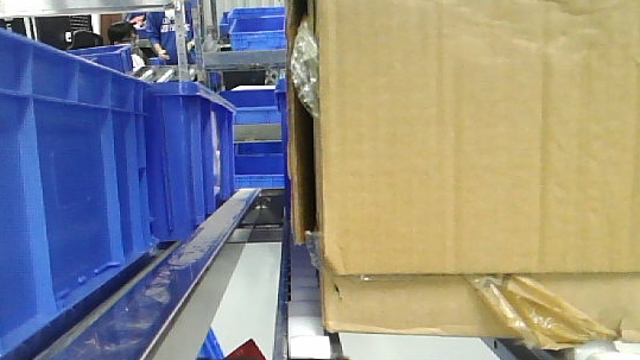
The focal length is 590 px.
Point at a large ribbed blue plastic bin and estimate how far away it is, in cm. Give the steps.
Position in the image: (189, 118)
Opposite edges: (188, 82), (193, 229)
Size in pixels = √((193 - 188)² + (229 - 82)²) = 147 px
Actual size ≈ 16.6 cm
Distance from the camera = focal length · actual size / size in pixels = 590 · 16.6 / 147 = 66.6 cm
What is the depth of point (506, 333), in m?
0.307
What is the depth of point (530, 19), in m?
0.261
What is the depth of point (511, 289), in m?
0.292
